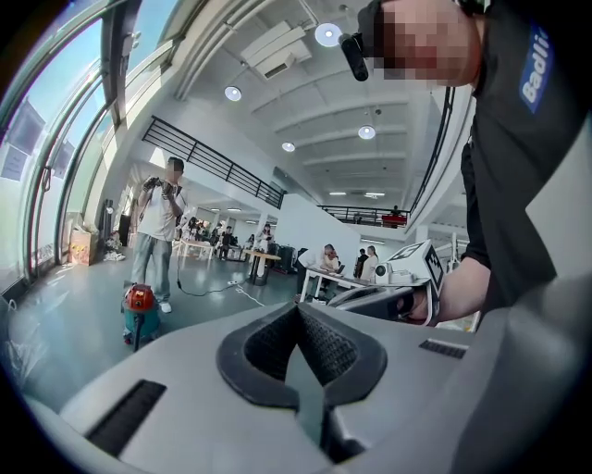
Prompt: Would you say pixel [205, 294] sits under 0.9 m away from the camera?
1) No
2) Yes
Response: 1

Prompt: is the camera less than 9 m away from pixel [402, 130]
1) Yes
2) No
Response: 1

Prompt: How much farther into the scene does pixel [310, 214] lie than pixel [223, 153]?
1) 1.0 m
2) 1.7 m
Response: 2

